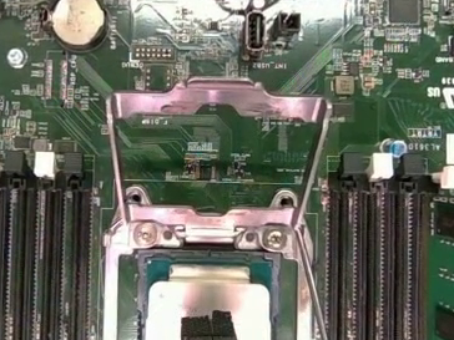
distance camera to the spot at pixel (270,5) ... 18.6 cm
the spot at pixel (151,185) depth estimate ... 18.3 cm
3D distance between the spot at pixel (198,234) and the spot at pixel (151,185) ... 2.5 cm
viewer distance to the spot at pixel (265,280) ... 18.1 cm
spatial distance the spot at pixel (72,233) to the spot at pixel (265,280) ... 7.2 cm
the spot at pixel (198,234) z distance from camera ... 18.0 cm
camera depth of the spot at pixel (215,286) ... 17.8 cm
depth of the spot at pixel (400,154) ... 17.5 cm
